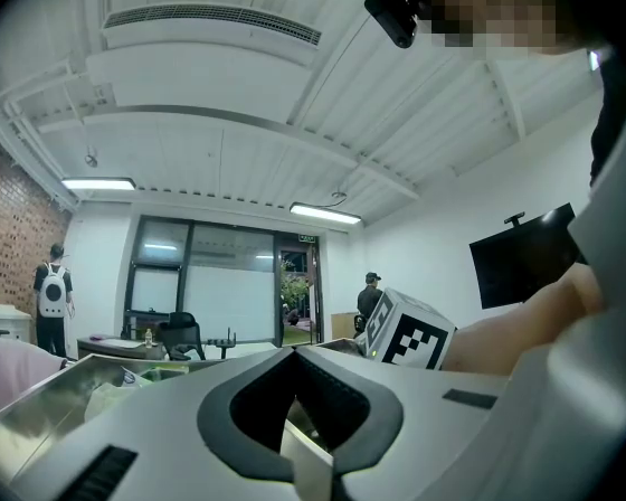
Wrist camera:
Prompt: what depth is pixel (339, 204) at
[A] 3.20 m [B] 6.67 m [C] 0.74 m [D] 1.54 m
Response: [A]

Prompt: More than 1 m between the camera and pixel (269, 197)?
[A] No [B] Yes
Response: [B]

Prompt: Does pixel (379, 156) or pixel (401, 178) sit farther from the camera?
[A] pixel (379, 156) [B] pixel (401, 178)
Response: [B]

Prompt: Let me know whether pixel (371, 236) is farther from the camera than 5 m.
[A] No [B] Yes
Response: [A]

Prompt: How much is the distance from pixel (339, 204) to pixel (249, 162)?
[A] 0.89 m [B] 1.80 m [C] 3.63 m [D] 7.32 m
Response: [B]

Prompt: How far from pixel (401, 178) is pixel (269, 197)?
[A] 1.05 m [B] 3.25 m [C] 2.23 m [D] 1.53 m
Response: [C]

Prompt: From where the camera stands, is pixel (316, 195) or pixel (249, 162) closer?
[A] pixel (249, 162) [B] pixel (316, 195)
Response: [A]

